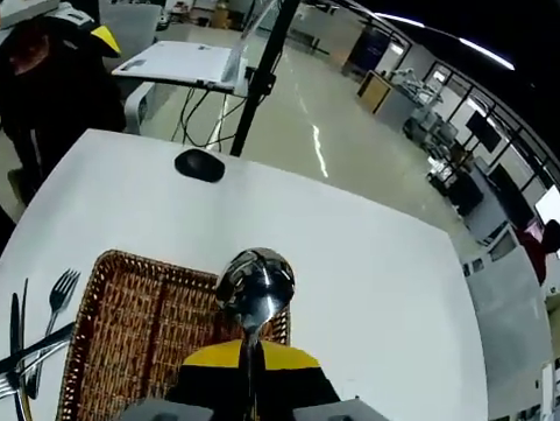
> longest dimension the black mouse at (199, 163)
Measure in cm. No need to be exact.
10
